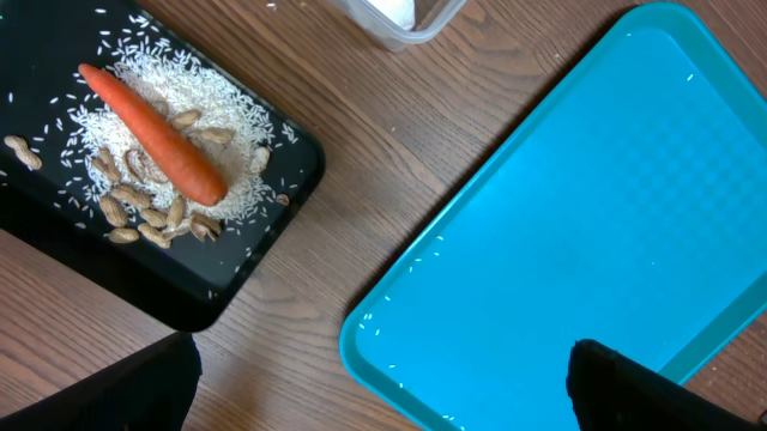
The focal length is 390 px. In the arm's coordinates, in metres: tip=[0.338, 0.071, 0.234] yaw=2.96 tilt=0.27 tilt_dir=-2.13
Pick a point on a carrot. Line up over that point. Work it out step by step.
Carrot: pixel (150, 134)
Spot straight below the gripper: (355, 200)
Error right in the image ≈ -0.147 m
Error up in the image ≈ 0.052 m
Image right, in the arm's axes = (cos(yaw), sin(yaw)) = (cos(2.96), sin(2.96)) = (-0.984, 0.181)
Image up, in the arm's axes = (-sin(yaw), cos(yaw)) = (-0.181, -0.984)
Move = error right * image right + error up * image up = -0.147 * (-0.984, 0.181) + 0.052 * (-0.181, -0.984) = (0.135, -0.078) m
New position = tip + move = (0.338, 0.071) + (0.135, -0.078) = (0.473, -0.007) m
Length of the move = sqrt(0.135^2 + (-0.078)^2) = 0.156 m
Lined up to begin with (within 0.02 m)? 0.156 >= 0.02, so no
